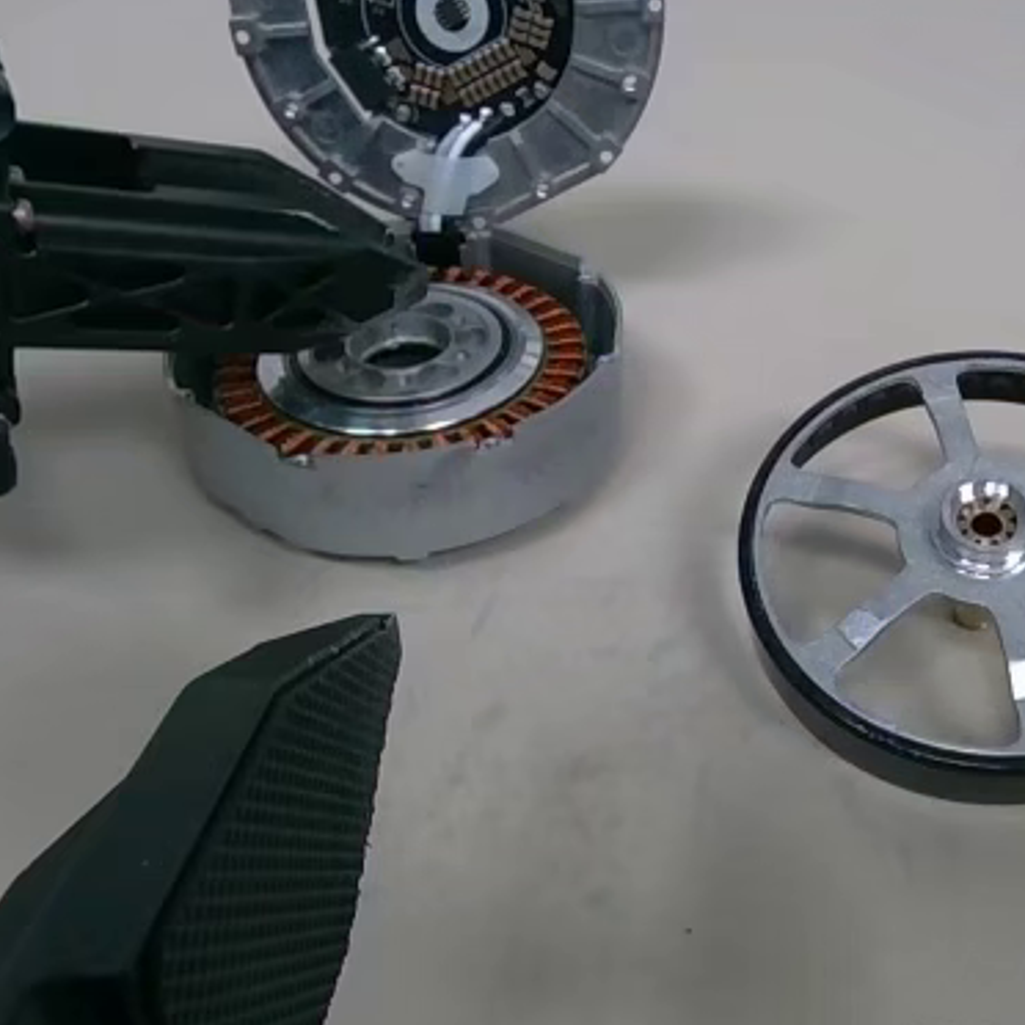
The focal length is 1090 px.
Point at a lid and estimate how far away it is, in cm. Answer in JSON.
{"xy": [447, 34], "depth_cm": 24.1}
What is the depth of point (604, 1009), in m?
0.150
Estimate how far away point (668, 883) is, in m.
0.164
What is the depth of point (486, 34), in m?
0.242
